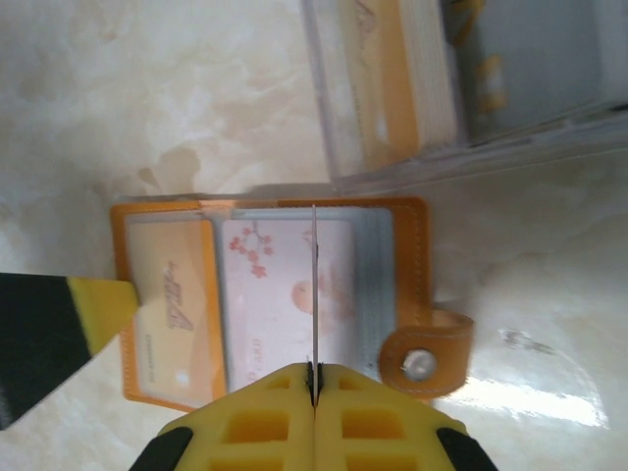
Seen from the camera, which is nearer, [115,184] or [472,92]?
[472,92]

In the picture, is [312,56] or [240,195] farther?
[240,195]

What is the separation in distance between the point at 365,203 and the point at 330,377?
0.076 m

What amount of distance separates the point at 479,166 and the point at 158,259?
146mm

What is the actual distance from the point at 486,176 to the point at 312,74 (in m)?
0.074

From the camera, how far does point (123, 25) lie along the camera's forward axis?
183mm

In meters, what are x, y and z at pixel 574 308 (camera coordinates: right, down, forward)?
(0.083, 0.022, 0.122)

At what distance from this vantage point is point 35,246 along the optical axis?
23.9 centimetres

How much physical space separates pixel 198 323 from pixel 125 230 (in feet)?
0.207

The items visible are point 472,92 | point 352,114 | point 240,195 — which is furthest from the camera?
point 240,195

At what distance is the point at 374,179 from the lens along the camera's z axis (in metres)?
0.143

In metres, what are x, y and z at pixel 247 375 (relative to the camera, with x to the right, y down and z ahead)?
(-0.029, 0.058, 0.166)

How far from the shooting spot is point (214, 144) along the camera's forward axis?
0.171 meters

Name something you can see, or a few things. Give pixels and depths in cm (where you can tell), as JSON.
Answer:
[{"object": "thin credit card", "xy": [314, 274]}, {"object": "clear plastic box", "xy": [443, 88]}, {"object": "pink blossom card", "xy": [265, 293], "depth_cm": 15.5}]

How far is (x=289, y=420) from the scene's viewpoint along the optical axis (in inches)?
2.64

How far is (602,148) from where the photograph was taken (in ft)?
0.370

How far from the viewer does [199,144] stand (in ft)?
0.572

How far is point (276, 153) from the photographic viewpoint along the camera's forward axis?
159 millimetres
